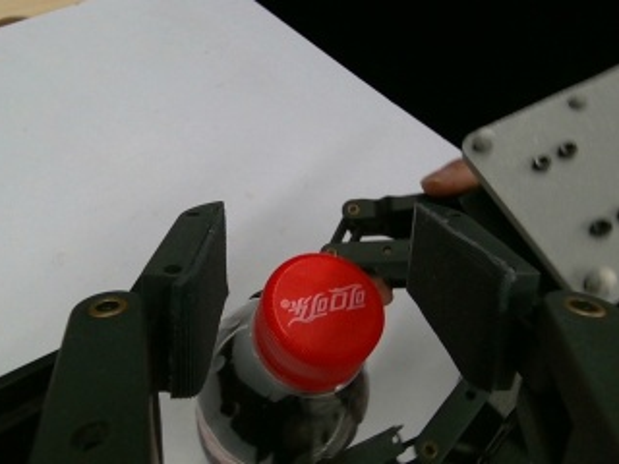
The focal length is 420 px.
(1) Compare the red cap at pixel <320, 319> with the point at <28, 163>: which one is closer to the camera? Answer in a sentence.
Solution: Of the red cap at pixel <320, 319> and the point at <28, 163>, the camera is closer to the red cap at pixel <320, 319>.
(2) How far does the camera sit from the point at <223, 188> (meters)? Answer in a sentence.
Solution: The z-distance from the camera to the point at <223, 188> is 0.352 meters.
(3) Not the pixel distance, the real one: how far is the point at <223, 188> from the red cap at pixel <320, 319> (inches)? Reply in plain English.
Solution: Straight-line distance, the point at <223, 188> to the red cap at pixel <320, 319>: 10.4 inches.
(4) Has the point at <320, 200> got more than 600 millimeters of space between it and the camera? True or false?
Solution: False.
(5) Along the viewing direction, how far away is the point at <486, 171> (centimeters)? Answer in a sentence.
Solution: The estimated depth of the point at <486, 171> from the camera is 13.3 centimeters.
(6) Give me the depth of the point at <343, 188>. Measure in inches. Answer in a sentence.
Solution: The distance between the lens and the point at <343, 188> is 15.8 inches.
